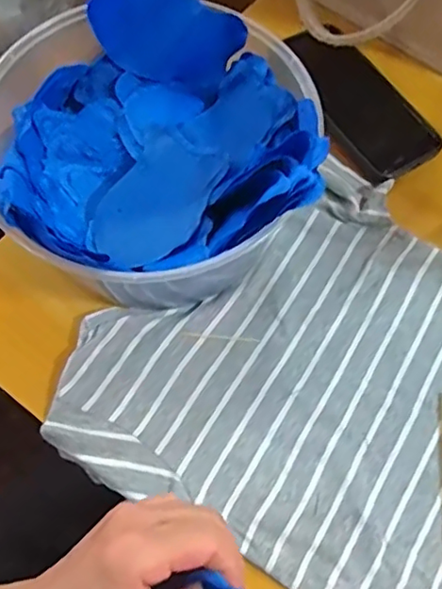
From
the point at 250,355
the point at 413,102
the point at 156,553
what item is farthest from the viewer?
the point at 413,102

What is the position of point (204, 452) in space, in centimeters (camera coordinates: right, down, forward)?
(-1.2, 10.9, 39.4)

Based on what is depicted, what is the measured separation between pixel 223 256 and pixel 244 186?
0.229ft

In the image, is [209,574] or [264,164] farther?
[264,164]

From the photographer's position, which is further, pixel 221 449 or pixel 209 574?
pixel 221 449

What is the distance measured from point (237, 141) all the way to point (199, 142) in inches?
1.13

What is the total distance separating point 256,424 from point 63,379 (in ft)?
0.457

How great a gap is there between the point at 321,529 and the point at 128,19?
0.381 metres

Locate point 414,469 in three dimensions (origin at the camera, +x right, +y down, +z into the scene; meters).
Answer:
(0.133, 0.121, 0.394)

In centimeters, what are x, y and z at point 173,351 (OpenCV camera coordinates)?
(-3.4, 4.1, 42.2)

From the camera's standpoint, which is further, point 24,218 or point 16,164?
point 16,164

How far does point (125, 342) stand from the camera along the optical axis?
42.3 cm

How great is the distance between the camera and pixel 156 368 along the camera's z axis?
41.7 cm

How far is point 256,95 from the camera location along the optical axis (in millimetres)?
425

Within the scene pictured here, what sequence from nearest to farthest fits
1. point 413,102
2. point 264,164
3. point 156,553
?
point 156,553 < point 264,164 < point 413,102

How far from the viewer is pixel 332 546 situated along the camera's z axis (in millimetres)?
372

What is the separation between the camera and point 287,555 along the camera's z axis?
1.206ft

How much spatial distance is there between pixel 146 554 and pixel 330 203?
31.4cm

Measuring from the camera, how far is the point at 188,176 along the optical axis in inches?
16.69

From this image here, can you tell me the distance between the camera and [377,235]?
467mm

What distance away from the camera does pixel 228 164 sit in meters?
0.422

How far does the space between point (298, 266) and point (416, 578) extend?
0.234m

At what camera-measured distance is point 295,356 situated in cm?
42.5
